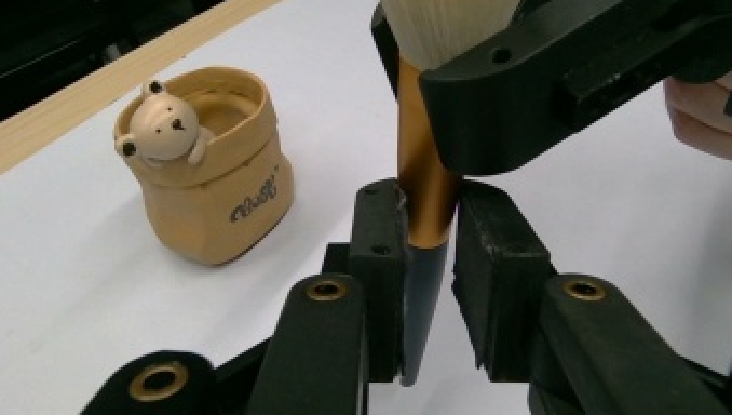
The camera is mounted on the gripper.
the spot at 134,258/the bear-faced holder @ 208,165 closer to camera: bear-faced holder @ 208,165
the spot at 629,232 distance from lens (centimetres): 26.3
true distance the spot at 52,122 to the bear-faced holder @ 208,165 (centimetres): 26.7
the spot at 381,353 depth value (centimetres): 7.8
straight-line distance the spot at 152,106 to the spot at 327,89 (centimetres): 19.8
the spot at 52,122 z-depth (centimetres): 40.7
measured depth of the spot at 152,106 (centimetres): 19.9
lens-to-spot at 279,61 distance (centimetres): 41.7
